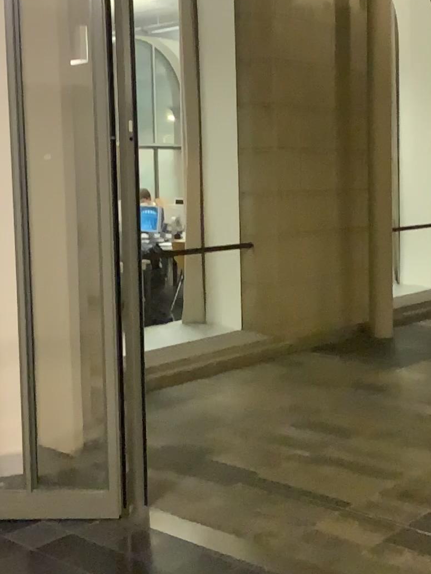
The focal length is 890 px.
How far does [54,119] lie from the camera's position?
4675mm

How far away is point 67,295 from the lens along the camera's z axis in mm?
4794

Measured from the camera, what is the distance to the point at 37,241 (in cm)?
468

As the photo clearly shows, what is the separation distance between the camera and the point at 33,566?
3.54 metres

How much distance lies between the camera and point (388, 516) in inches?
152

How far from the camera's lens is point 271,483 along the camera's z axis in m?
4.32

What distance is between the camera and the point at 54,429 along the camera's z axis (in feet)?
15.7
